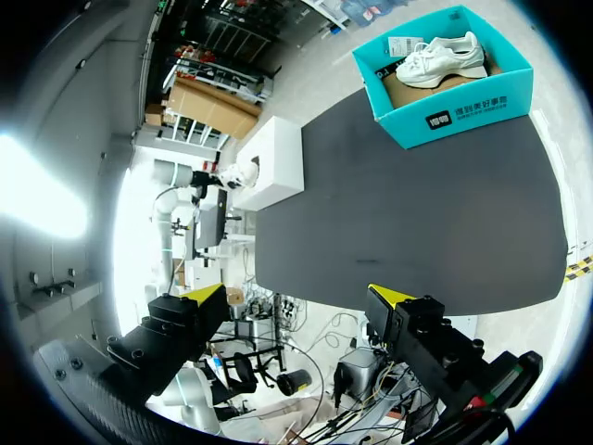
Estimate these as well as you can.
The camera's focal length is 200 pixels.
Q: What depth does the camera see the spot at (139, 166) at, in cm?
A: around 352.0 cm
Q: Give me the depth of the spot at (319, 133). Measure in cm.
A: around 70.3 cm
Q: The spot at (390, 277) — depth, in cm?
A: around 43.5 cm
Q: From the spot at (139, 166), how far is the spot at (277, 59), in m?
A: around 4.045 m
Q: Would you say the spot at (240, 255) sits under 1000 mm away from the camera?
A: no
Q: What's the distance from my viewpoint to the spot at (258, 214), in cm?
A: around 100.2 cm
